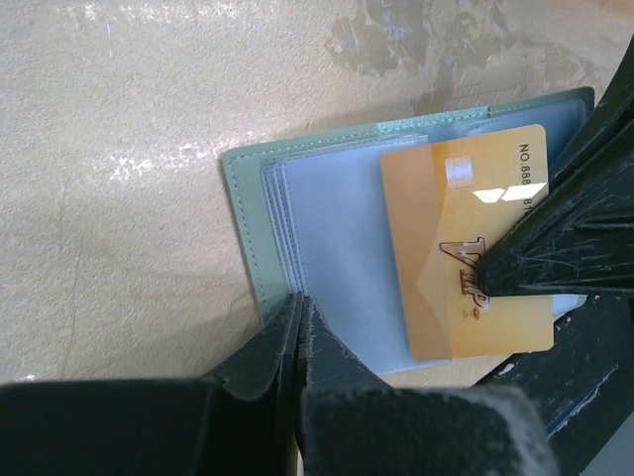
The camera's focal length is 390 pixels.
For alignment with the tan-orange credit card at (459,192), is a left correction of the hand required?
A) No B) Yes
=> A) No
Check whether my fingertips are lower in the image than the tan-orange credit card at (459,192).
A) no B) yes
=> B) yes
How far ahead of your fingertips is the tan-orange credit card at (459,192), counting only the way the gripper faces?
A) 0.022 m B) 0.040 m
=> A) 0.022 m
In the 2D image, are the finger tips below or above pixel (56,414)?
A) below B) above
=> B) above
